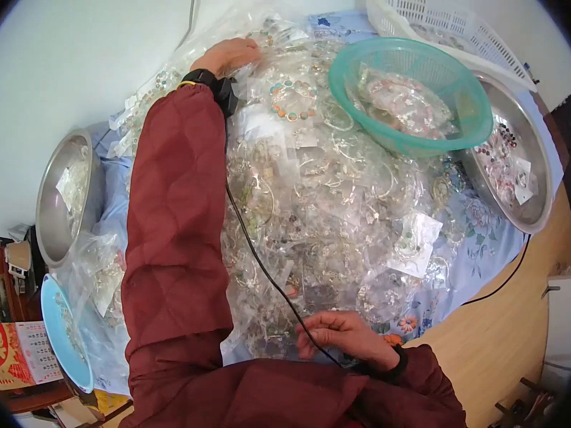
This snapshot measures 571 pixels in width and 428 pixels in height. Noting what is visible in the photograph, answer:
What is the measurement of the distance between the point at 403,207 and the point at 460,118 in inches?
7.19

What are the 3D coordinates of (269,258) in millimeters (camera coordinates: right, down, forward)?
(-22, 60, 293)

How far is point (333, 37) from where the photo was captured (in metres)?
0.39

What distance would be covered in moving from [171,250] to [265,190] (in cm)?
12.7

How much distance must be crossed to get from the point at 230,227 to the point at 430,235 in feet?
1.00

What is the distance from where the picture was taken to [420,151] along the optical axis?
0.23 m

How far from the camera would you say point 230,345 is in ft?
1.06

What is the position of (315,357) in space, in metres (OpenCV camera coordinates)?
(0.047, 0.216, 0.278)

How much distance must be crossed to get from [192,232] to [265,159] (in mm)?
127

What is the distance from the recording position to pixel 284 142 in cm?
24.0

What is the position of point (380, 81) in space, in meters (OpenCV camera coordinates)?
(0.158, -0.217, 0.286)

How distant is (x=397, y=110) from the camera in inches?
9.84

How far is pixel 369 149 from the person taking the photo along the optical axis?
10.31 inches

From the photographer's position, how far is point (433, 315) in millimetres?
289

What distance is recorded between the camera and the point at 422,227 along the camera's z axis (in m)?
0.29

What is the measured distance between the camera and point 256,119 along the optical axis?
274 mm
